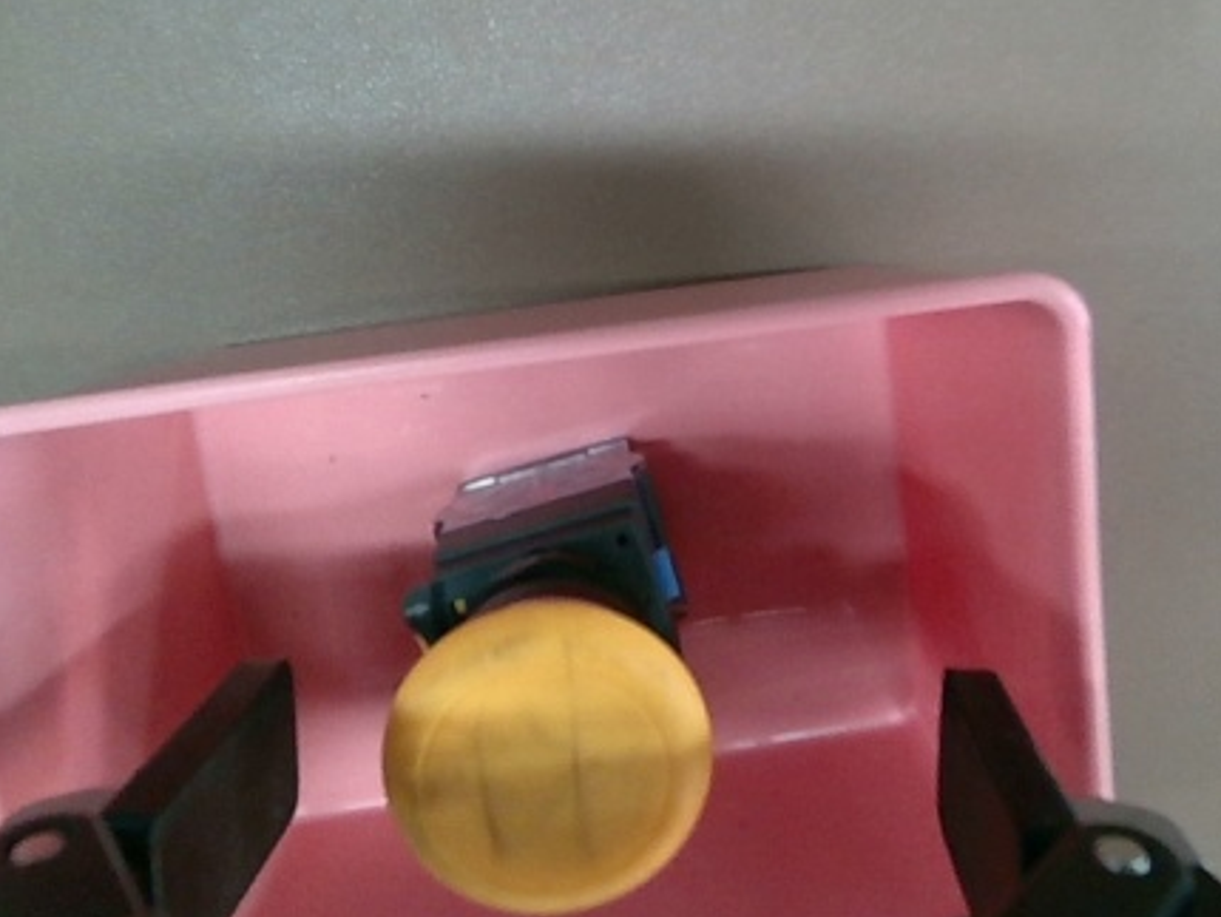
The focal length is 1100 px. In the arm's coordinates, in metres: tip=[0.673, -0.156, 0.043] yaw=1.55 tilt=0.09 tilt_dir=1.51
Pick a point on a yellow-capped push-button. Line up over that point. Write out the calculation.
Yellow-capped push-button: pixel (546, 756)
Going straight down, the gripper lands at: (627, 696)
Offset right in the image ≈ -0.010 m
Offset up in the image ≈ 0.013 m, ignoring height (the point only appears below the landing spot because of the viewpoint)
Image right, in the arm's axes = (cos(yaw), sin(yaw)) = (cos(1.55), sin(1.55)) = (0.021, 1.000)
Image up, in the arm's axes = (-sin(yaw), cos(yaw)) = (-1.000, 0.021)
Move = offset right * image right + offset up * image up = -0.010 * (0.021, 1.000) + 0.013 * (-1.000, 0.021) = (-0.013, -0.010) m
Goal = tip + move = (0.673, -0.156) + (-0.013, -0.010) = (0.660, -0.166) m
Length of the move = sqrt((-0.013)^2 + (-0.010)^2) = 0.016 m
Lined up before moving (within 0.02 m)? 0.016 < 0.02, so yes
